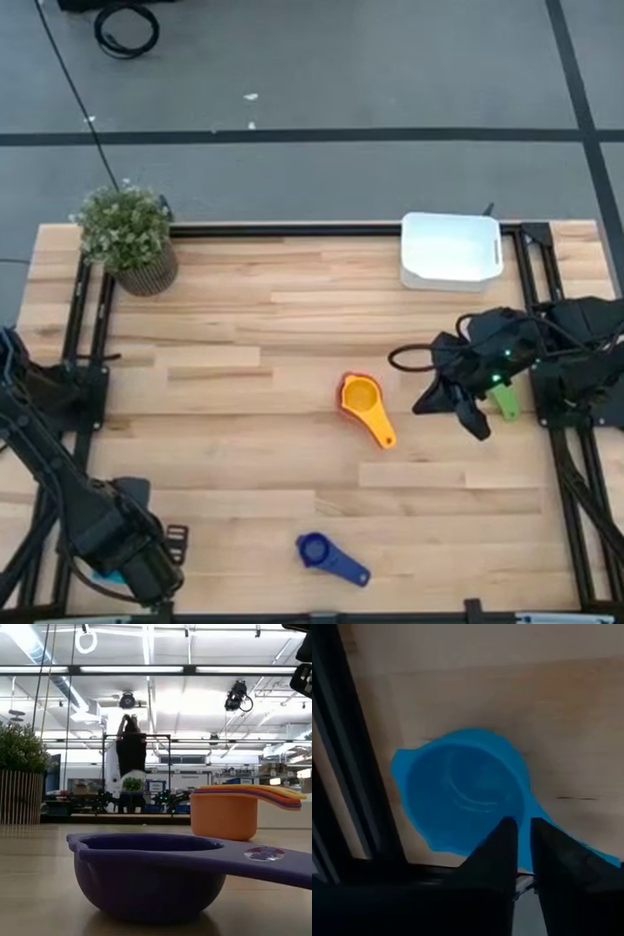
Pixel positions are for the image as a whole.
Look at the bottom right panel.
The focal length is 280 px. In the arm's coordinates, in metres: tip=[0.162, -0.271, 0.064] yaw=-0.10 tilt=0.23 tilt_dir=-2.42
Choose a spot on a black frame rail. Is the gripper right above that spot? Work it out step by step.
Black frame rail: at (339, 754)
Spot straight below the gripper: (536, 751)
Gap right in the image ≈ -0.137 m
Gap up in the image ≈ -0.008 m
Image right, in the arm's axes = (cos(yaw), sin(yaw)) = (cos(-0.10), sin(-0.10)) = (0.995, -0.100)
Image up, in the arm's axes = (-sin(yaw), cos(yaw)) = (0.100, 0.995)
Move = gap right × image right + gap up × image up = -0.137 × (0.995, -0.100) + (-0.008) × (0.100, 0.995) = (-0.137, 0.006) m
New position = tip + move = (0.162, -0.271) + (-0.137, 0.006) = (0.025, -0.265) m
Distance to move = √((-0.137)² + 0.006²) = 0.137 m
Lined up (within 0.02 m)? 0.137 ≥ 0.02, so no
